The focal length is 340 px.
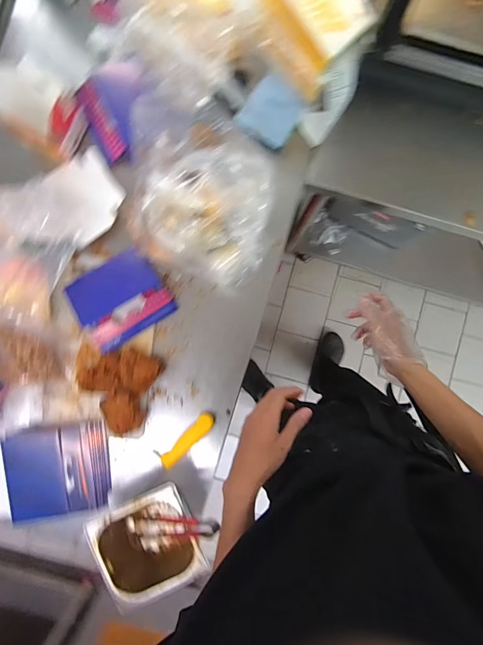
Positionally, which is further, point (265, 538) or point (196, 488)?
point (196, 488)

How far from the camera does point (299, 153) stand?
73.4cm

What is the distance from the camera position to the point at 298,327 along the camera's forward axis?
1577 mm

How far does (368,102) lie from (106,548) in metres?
1.064

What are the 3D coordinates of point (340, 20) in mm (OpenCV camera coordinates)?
(167, -506, 578)

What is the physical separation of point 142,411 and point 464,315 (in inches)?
58.15

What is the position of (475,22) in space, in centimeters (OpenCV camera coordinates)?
(41.6, -53.2, 61.2)

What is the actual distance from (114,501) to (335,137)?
3.143ft

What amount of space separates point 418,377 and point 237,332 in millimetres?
343

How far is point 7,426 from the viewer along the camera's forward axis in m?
0.713

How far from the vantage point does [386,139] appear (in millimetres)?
827

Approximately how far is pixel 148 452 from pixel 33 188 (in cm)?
55.5

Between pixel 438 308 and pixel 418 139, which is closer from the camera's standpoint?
pixel 418 139

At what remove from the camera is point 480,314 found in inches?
60.10

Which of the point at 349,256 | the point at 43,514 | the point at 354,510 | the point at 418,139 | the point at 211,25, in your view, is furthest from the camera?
the point at 349,256

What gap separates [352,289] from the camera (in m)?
1.561

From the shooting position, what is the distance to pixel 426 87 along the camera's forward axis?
2.398ft

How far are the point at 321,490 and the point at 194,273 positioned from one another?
0.478 m

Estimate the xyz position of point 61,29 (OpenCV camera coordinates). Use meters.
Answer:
(-0.438, -0.711, 0.837)

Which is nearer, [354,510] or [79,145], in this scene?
[354,510]

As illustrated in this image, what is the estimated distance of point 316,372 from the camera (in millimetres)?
1567

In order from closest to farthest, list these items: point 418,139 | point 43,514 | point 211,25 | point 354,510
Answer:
point 354,510 → point 211,25 → point 43,514 → point 418,139

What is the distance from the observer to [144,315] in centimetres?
70.4
